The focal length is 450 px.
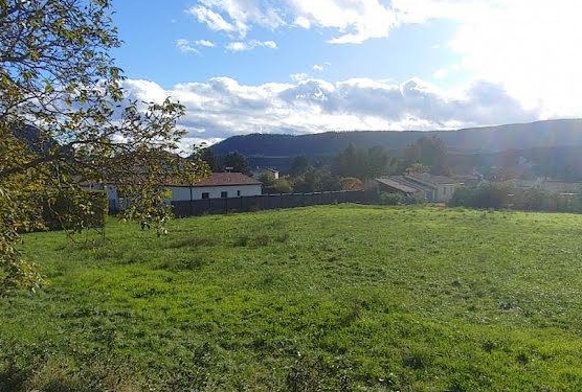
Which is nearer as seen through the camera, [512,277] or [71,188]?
[71,188]

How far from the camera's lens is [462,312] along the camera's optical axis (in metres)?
9.98

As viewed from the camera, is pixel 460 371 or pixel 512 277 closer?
pixel 460 371

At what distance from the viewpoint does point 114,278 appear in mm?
13212

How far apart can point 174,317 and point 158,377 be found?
3.31 meters

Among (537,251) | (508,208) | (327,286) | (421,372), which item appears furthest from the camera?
(508,208)

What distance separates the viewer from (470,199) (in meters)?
43.9

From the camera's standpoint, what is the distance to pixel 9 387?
581 cm

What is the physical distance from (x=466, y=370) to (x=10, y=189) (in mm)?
6724

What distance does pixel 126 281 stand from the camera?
1283cm

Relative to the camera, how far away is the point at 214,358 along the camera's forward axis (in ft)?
23.3

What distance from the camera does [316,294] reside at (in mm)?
11353

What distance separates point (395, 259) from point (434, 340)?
7636 millimetres

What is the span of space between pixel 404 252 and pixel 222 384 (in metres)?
12.4

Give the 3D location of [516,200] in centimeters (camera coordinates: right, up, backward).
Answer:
(2053, -44, -4051)

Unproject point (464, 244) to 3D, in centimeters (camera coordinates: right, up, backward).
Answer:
(739, -207, -1891)

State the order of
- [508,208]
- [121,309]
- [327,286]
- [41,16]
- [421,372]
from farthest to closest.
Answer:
1. [508,208]
2. [327,286]
3. [121,309]
4. [421,372]
5. [41,16]

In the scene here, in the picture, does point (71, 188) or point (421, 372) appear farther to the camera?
point (421, 372)

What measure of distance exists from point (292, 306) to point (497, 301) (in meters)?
5.08

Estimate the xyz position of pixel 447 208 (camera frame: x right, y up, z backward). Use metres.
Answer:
(13.42, -1.13, -38.19)

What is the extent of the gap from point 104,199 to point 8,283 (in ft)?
5.57

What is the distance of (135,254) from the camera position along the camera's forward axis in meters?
16.8

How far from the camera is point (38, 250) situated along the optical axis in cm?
1792
